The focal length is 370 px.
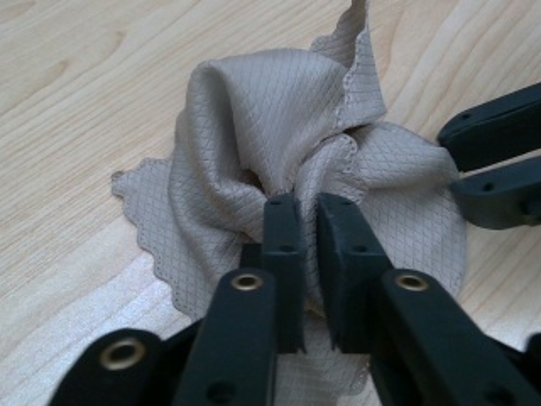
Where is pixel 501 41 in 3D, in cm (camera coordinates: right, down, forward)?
(12.6, -8.8, 19.8)

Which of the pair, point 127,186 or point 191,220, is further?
point 127,186

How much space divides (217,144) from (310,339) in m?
0.063

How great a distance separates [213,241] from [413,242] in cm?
6.6

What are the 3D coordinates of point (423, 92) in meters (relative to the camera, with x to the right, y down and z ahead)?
(0.075, -0.054, 0.179)

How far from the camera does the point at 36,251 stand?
13.8 centimetres

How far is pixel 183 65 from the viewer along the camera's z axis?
18.7 cm

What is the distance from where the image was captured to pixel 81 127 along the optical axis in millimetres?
167

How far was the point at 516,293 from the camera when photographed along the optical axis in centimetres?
13.2

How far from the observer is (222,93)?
10.9cm

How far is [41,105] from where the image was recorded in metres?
0.173

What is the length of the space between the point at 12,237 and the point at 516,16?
0.277 m

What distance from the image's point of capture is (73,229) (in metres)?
0.143

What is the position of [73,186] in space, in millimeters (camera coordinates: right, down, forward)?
(-82, -7, 152)

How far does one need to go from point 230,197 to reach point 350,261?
44mm

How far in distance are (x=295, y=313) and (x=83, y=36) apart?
0.196 meters

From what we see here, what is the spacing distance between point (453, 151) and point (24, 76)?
199 millimetres

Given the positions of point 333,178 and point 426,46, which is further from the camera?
point 426,46

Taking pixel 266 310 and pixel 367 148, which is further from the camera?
pixel 367 148

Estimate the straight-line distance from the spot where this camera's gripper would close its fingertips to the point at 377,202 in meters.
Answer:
0.029

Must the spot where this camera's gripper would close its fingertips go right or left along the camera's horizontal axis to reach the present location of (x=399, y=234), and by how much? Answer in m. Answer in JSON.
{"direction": "right", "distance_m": 0.034}

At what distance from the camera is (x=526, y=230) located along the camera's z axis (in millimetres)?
144

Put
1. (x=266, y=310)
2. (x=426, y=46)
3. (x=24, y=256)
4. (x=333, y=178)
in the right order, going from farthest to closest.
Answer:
1. (x=426, y=46)
2. (x=24, y=256)
3. (x=333, y=178)
4. (x=266, y=310)

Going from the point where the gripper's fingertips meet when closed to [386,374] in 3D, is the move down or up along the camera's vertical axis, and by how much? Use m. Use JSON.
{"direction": "down", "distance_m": 0.025}

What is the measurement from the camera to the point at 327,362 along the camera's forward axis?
3.88 inches

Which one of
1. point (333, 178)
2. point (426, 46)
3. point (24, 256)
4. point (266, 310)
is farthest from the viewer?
point (426, 46)

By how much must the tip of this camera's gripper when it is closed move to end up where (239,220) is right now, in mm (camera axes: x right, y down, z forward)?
(-19, -2, -1)
